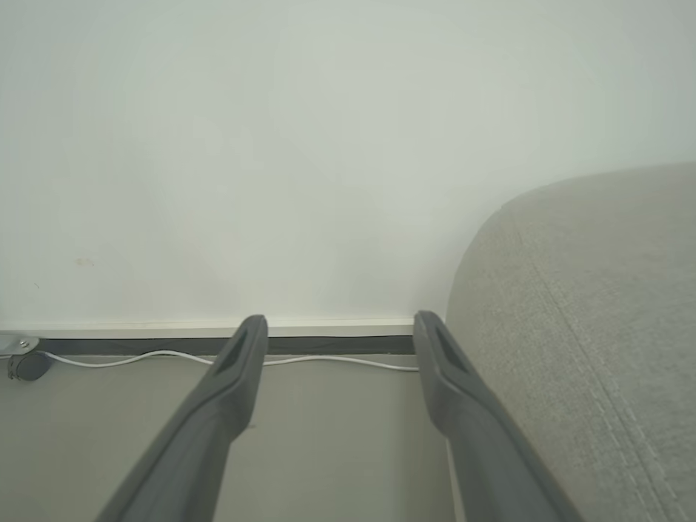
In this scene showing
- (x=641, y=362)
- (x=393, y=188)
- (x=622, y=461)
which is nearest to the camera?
(x=622, y=461)

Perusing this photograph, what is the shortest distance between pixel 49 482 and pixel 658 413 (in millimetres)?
711

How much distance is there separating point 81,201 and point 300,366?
433mm

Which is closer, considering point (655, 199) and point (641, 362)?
point (641, 362)

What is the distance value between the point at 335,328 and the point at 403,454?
0.747 feet

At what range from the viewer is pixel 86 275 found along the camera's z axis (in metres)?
0.617

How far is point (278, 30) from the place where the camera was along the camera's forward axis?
1.305 feet

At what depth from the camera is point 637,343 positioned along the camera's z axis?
15.0cm

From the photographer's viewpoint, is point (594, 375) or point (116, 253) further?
point (116, 253)

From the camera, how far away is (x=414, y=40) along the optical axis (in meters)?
0.393

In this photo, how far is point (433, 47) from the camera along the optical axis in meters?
0.396

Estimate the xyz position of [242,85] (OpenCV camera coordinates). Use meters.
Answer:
(-0.123, -0.203, 0.431)

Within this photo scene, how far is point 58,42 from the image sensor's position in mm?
417

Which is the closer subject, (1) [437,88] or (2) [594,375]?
(2) [594,375]

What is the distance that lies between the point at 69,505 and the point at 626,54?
86.8cm

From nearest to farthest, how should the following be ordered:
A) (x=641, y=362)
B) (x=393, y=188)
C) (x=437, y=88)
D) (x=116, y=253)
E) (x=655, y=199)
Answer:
(x=641, y=362) < (x=655, y=199) < (x=437, y=88) < (x=393, y=188) < (x=116, y=253)

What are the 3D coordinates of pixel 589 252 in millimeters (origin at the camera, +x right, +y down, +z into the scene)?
(135, -5, 208)

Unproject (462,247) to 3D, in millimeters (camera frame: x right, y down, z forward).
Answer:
(160, -19, 526)

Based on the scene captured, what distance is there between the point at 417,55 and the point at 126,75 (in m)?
0.337

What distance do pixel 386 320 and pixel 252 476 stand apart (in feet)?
1.017

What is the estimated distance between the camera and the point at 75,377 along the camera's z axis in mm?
669

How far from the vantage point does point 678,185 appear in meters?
0.242

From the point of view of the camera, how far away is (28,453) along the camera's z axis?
0.528 meters
